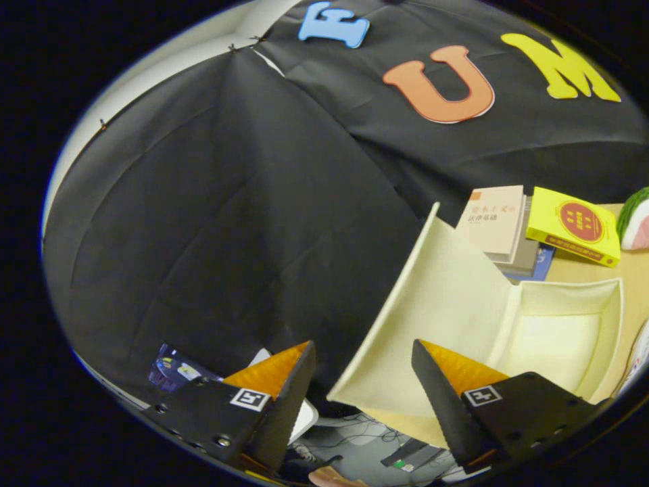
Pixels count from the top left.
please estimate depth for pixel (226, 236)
Roughly 72.8 centimeters.
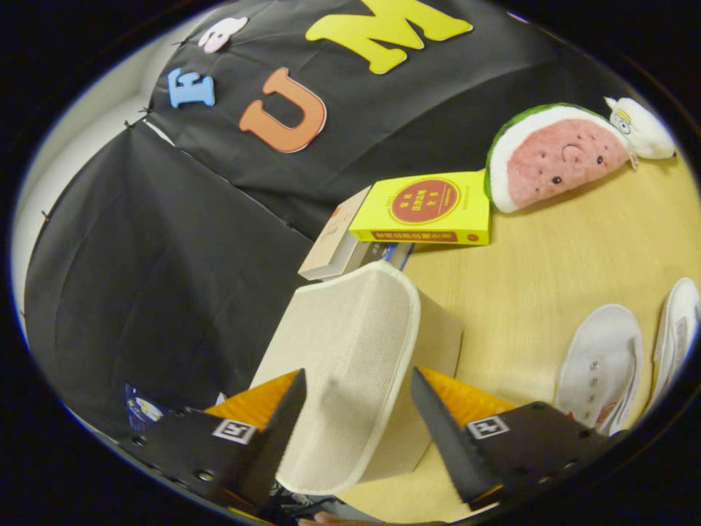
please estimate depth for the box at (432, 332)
Roughly 21.2 centimeters.
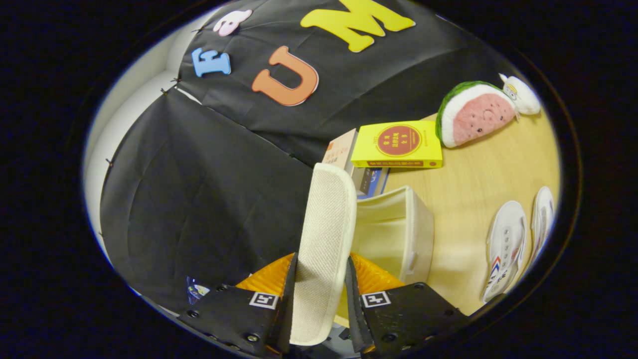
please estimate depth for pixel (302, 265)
Roughly 11.9 centimeters.
